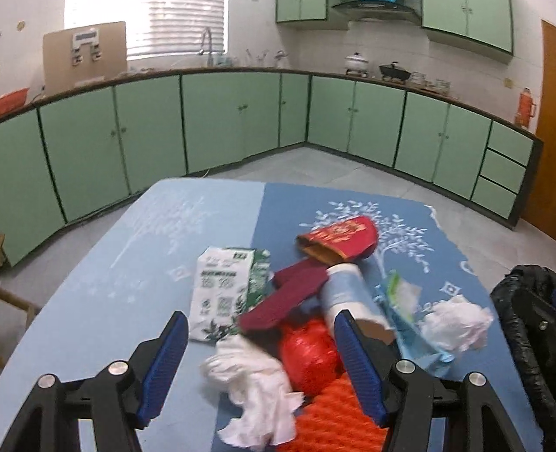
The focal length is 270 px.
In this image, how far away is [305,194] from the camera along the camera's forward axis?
18.66 inches

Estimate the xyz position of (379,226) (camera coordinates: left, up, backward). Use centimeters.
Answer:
(-16.0, 0.1, -39.9)

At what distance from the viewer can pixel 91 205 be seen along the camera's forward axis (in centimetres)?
123.2

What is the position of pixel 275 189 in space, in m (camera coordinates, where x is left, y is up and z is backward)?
(0.004, 0.066, -0.483)

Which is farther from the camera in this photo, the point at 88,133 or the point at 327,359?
the point at 88,133

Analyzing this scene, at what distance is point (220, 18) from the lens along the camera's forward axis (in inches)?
70.96

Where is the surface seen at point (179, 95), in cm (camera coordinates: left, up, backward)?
(58.0, 80.0, -139.6)

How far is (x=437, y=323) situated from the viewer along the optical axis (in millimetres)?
191

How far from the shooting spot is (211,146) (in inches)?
68.57

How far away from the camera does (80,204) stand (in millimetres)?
1175

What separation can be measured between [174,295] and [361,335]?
0.731 ft

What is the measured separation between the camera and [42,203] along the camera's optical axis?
0.968m

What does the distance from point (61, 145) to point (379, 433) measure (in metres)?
1.534

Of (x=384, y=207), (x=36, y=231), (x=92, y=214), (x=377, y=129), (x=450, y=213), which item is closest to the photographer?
(x=384, y=207)

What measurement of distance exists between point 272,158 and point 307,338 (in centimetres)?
212.0

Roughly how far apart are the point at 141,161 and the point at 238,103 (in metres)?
0.793

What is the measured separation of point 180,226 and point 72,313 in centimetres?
19.6

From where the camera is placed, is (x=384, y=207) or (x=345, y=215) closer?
(x=345, y=215)

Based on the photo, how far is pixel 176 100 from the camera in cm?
139.9

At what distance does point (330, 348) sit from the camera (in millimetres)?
179

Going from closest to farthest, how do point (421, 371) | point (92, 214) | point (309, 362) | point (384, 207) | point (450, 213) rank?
point (421, 371), point (309, 362), point (384, 207), point (92, 214), point (450, 213)

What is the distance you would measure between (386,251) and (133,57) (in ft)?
6.779

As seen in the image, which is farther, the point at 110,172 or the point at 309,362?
the point at 110,172
